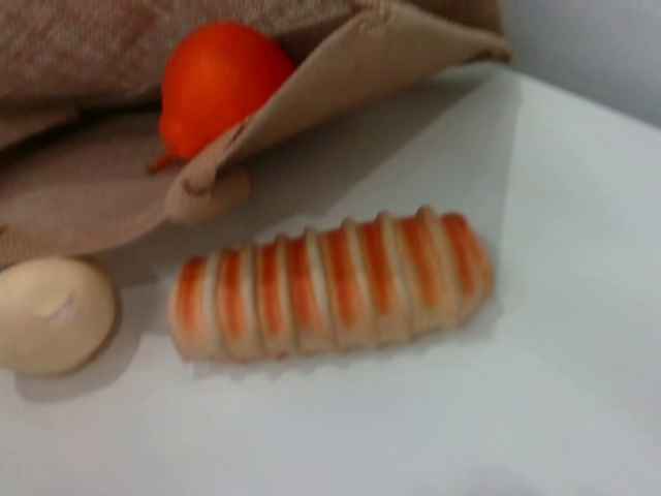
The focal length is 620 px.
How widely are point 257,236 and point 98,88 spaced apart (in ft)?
0.489

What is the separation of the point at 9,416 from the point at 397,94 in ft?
0.853

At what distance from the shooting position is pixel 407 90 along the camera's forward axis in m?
0.363

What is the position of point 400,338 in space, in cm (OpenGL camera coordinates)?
(2.7, -3.8, -26.7)

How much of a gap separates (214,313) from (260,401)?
0.045 metres

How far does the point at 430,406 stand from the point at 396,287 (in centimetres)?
5.1

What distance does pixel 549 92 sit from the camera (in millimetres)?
340

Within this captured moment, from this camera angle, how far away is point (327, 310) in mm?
256

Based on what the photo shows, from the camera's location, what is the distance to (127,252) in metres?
0.341

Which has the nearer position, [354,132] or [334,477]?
[334,477]

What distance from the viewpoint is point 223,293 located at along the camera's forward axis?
0.869ft

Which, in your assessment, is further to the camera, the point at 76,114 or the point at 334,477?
the point at 76,114

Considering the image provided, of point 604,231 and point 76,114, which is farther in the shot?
point 76,114

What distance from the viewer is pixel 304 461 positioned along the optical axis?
0.253 m

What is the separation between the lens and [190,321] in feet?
0.865

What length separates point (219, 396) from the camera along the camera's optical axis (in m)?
0.278

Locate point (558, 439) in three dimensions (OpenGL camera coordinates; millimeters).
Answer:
(84, -73, -241)

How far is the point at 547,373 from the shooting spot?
25.6 cm

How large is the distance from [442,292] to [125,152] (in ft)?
0.781

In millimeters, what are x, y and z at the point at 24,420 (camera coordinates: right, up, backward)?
(-145, -79, -292)

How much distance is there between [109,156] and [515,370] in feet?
0.908
